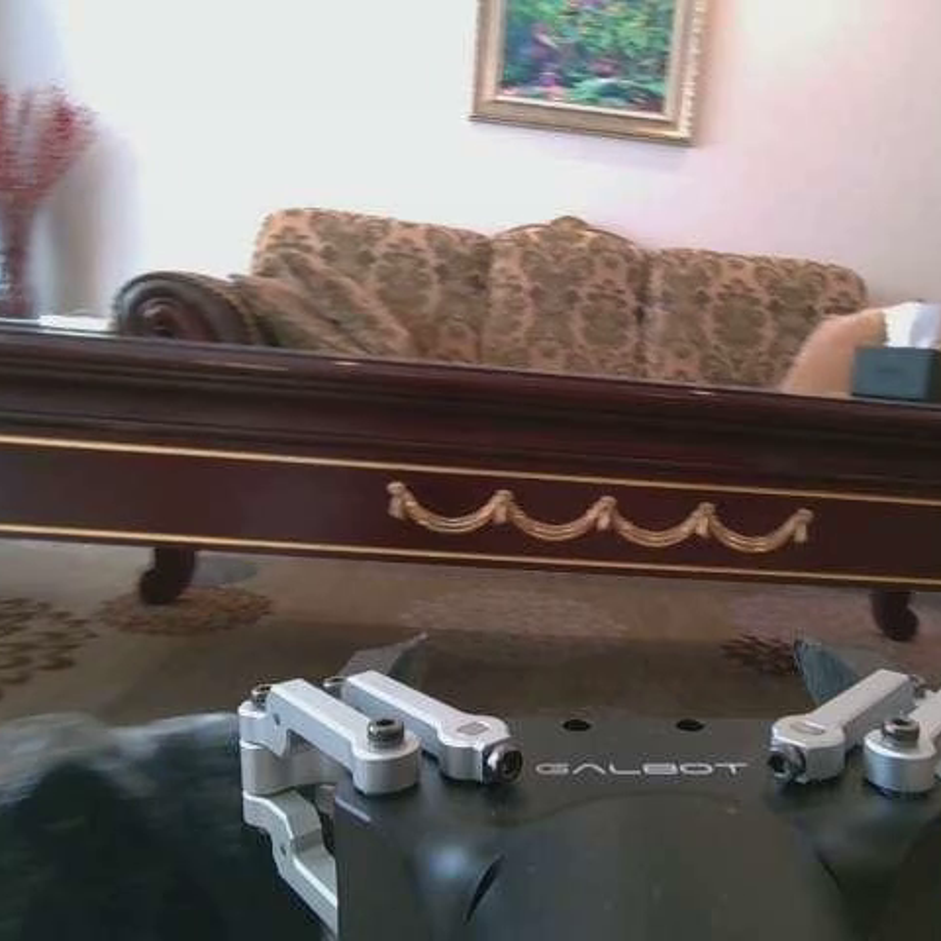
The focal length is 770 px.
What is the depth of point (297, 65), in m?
2.62
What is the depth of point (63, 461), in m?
0.76
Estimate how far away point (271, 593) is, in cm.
159.2
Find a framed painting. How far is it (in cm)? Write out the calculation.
Pixel: (596, 67)
Opposite edges: (478, 60), (697, 72)
Span in the image = √((697 - 478)² + (72 - 60)²) = 219 px
Physical span ≈ 77.7 cm
Distance = focal length × physical span / span in the image = 770 × 77.7 / 219 = 273.2 cm
